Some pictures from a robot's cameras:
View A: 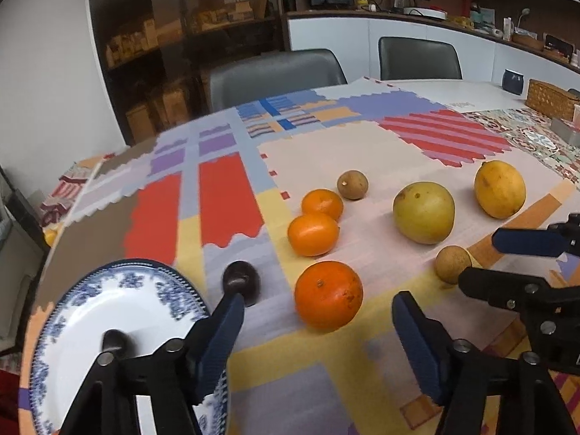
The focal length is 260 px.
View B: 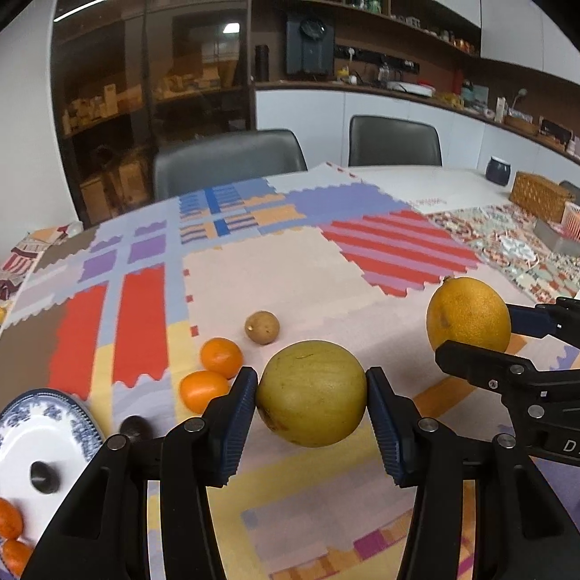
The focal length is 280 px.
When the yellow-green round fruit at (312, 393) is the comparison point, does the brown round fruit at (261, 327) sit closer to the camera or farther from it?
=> farther
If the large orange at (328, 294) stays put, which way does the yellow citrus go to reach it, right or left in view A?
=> left
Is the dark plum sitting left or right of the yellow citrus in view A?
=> left
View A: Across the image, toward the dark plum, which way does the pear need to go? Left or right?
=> left
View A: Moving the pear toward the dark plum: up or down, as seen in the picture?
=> down
